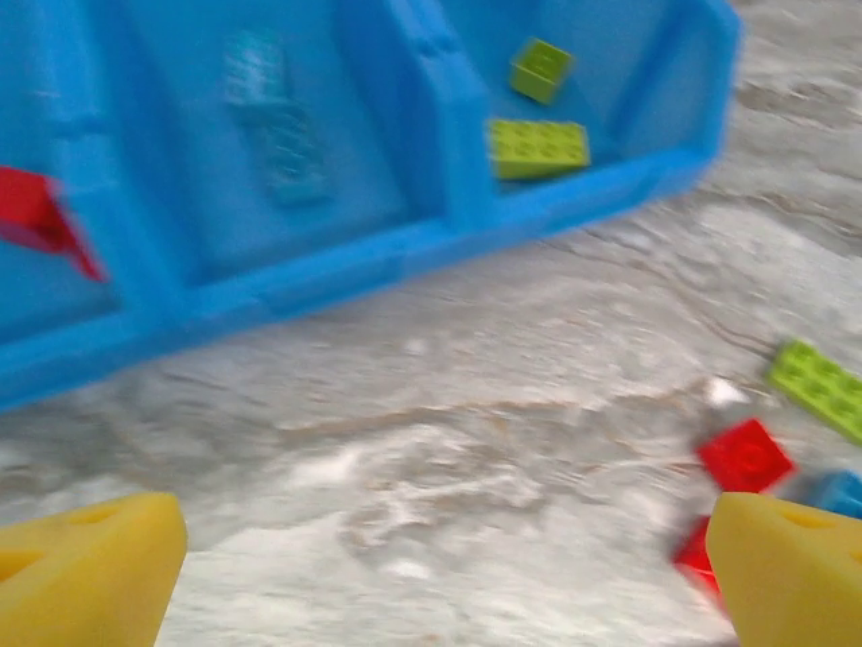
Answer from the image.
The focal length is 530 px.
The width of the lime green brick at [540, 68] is 36 millimetres.
